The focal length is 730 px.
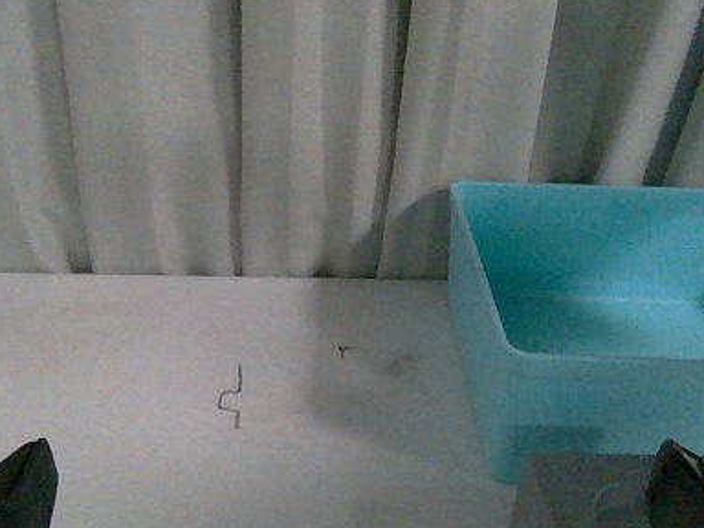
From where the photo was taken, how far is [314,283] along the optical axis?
0.650 metres

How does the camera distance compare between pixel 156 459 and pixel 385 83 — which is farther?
pixel 385 83

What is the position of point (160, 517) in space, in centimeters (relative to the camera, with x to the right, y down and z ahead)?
(-11.2, 14.9, 41.3)

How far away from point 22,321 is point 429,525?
14.26 inches

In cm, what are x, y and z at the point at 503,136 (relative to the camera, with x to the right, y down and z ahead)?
(11.6, -9.8, 58.8)

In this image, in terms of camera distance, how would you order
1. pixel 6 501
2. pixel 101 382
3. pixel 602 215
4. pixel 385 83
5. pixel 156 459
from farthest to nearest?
1. pixel 602 215
2. pixel 385 83
3. pixel 101 382
4. pixel 156 459
5. pixel 6 501

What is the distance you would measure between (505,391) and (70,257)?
0.412 m

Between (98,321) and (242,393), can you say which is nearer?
(242,393)

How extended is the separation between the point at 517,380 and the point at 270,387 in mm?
189

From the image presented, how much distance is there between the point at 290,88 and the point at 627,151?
0.896 ft

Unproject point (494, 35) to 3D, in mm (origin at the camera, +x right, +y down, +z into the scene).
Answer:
(99, -161, 537)

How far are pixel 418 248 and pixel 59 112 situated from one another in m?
0.316

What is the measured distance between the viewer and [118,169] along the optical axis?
580 millimetres

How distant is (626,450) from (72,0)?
0.464m

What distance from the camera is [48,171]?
0.586 meters

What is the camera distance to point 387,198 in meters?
0.617

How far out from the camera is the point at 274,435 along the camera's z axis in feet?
1.573

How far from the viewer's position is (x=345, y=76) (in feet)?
1.828

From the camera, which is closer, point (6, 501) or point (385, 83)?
point (6, 501)

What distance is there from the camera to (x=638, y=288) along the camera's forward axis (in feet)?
2.131

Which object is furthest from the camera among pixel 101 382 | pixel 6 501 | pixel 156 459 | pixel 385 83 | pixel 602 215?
pixel 602 215

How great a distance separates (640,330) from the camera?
0.612 metres

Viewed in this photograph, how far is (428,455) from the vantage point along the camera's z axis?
473mm
